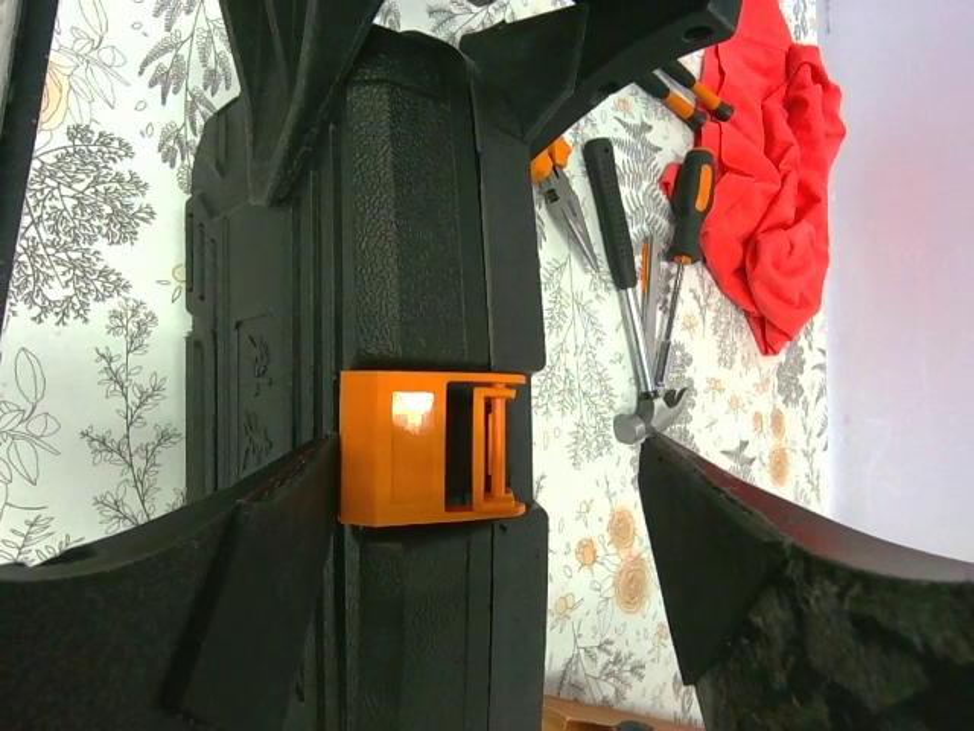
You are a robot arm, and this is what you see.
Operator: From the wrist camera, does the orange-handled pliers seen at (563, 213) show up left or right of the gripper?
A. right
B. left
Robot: A
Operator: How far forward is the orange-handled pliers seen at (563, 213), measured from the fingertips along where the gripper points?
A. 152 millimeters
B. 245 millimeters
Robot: B
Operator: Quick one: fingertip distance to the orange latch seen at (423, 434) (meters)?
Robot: 0.017 meters
